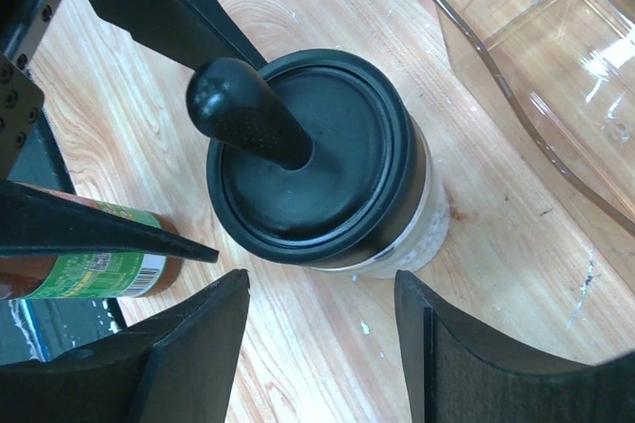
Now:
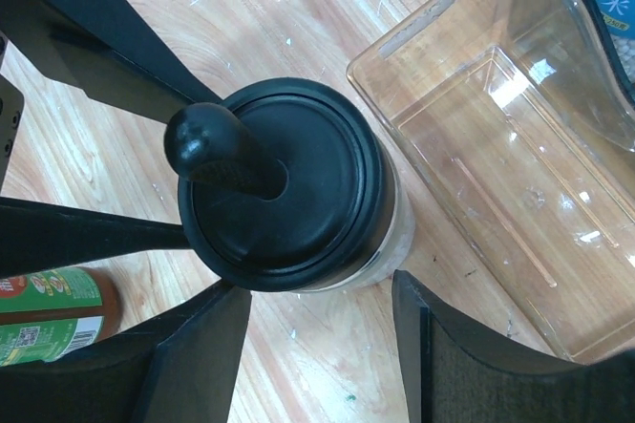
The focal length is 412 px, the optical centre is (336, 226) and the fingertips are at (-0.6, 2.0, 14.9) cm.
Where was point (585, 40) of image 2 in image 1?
out of view
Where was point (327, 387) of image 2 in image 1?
[388, 331]
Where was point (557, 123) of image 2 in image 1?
out of view
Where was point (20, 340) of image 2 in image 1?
[94, 263]
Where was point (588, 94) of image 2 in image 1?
out of view
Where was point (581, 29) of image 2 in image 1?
out of view
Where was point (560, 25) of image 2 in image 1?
out of view
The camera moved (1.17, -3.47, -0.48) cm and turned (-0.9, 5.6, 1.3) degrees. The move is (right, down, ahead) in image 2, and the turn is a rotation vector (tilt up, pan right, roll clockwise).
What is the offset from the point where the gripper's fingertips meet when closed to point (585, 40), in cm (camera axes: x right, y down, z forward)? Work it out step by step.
Match in image 1: out of view, so can't triangulate
Depth by eye ≈ 15.8 cm
Right of the camera ≈ 9.7 cm
Down from the camera ≈ -7.2 cm
From the fingertips = (right, down, depth) − fingertips = (9.7, -7.2, 15.8) − (-0.6, 2.0, 14.9) = (10.3, -9.2, 0.9) cm
Would the fingertips close on that exact spot? no
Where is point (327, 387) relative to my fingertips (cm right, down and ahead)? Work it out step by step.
Match in image 1: (388, 331)
Lens distortion: small
Without the rotation = (388, 331) rotated by (0.9, -5.6, -1.3) degrees = (350, 323)
Disparity in y = 323 − 387 = -64 px
Pixels from centre = 323 − 226 = 97 px
Depth = (focal length × move down − pixels from centre × move ahead) ÷ disparity = (412 × (-3.47) − 97 × (-0.48)) ÷ (-64) = (-1429.64 − (-46.56)) ÷ (-64) = -1383.08 ÷ (-64) = 21.6 cm
Right of the camera = (x − centre x) × depth ÷ focal length = (327 − 336) × 21.6 ÷ 412 = -0.5 cm
Down from the camera = (y − centre y) × depth ÷ focal length = (387 − 226) × 21.6 ÷ 412 = 8.4 cm
From the fingertips = (right, down, depth) − fingertips = (-0.5, 8.4, 21.6) − (-0.6, 2.0, 14.9) = (0.1, 6.4, 6.7) cm
Would the fingertips close on that exact spot? no
